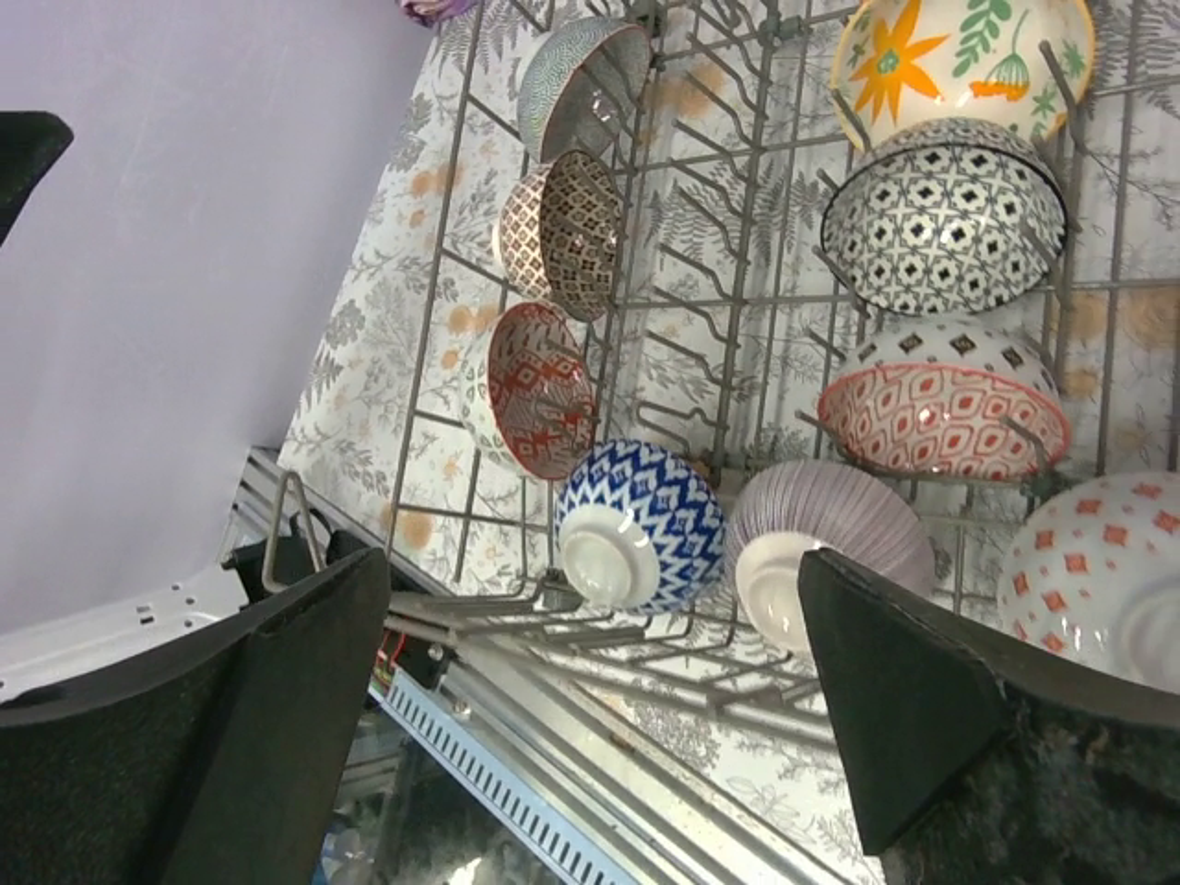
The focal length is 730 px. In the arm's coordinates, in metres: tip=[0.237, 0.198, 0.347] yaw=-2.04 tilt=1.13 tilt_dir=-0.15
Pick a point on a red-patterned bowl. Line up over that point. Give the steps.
Red-patterned bowl: at (919, 404)
Spot straight below the gripper: (917, 558)
Error right in the image ≈ 0.023 m
Error up in the image ≈ 0.073 m
Image right, in the arm's axes = (cos(yaw), sin(yaw)) = (cos(-2.04), sin(-2.04)) = (-0.452, -0.892)
Image up, in the arm's axes = (-sin(yaw), cos(yaw)) = (0.892, -0.452)
Move = error right × image right + error up × image up = 0.023 × (-0.452, -0.892) + 0.073 × (0.892, -0.452) = (0.055, -0.054) m
Target = tip + move = (0.237, 0.198) + (0.055, -0.054) = (0.292, 0.144) m
Length of the move = √(0.055² + (-0.054)²) = 0.077 m
Lined up before the move (within 0.02 m)? 0.077 ≥ 0.02, so no
